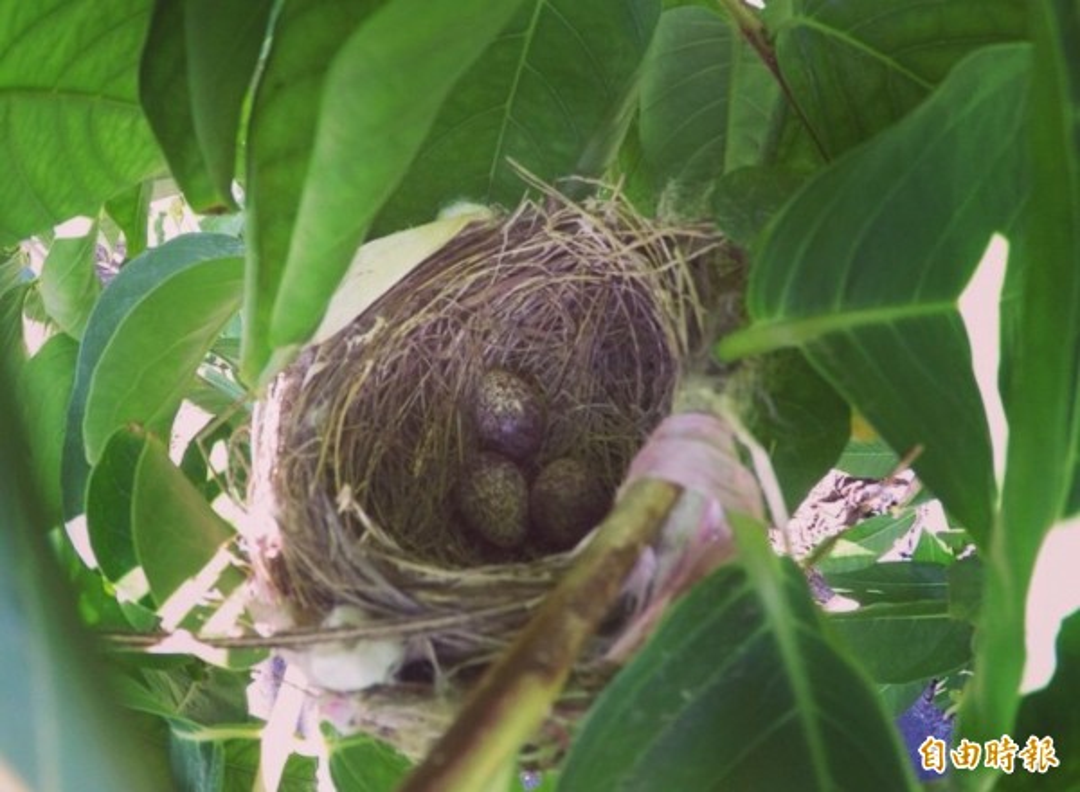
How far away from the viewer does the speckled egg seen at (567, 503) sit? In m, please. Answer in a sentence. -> The speckled egg seen at (567, 503) appears at a camera distance of 0.364 meters.
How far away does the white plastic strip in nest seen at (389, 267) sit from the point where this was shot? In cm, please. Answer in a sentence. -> The white plastic strip in nest seen at (389, 267) lies at roughly 31.8 centimeters from the camera.
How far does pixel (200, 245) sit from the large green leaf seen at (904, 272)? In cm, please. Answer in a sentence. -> Between the large green leaf seen at (904, 272) and pixel (200, 245), the distance is 16.5 centimeters.
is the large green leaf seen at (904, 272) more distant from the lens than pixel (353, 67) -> yes
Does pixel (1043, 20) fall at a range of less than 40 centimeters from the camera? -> yes
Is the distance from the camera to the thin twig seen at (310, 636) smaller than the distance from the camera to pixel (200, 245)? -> yes
